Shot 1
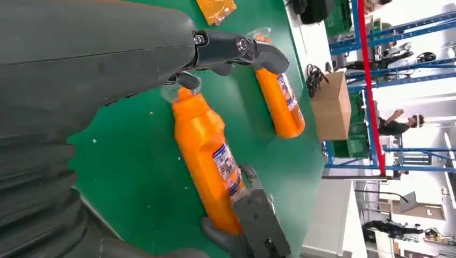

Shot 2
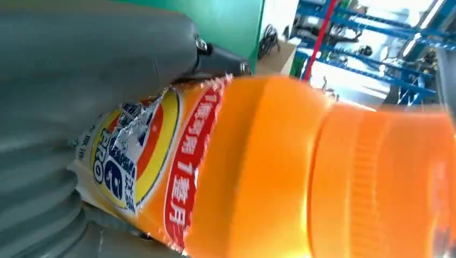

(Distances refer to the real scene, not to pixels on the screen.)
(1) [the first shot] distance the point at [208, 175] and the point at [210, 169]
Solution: About 1 cm
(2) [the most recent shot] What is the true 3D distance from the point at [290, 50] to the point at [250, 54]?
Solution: About 22 cm
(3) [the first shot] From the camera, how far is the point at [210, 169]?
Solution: About 34 cm
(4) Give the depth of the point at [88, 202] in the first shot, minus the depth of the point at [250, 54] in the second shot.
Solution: -61 cm
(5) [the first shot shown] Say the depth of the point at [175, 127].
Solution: About 36 cm
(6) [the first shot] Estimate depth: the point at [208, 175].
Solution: About 34 cm
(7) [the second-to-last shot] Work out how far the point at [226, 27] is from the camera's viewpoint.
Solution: About 50 cm
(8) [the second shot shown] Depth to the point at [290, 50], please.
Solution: About 97 cm
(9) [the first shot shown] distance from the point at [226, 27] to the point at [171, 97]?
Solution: About 25 cm
